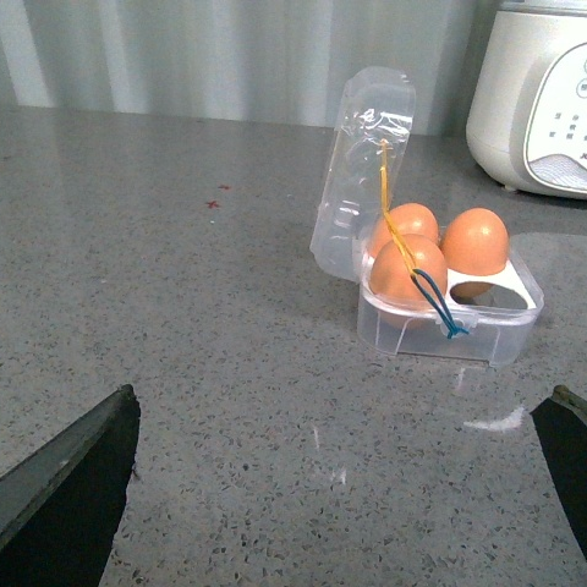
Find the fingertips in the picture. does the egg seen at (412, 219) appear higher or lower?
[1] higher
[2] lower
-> [1]
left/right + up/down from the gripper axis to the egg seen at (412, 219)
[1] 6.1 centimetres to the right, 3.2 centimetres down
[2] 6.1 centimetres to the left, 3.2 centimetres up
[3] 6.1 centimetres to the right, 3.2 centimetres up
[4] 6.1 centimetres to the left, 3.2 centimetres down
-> [1]
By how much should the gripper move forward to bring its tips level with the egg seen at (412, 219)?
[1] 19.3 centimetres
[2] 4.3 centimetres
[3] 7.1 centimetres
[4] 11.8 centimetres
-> [1]
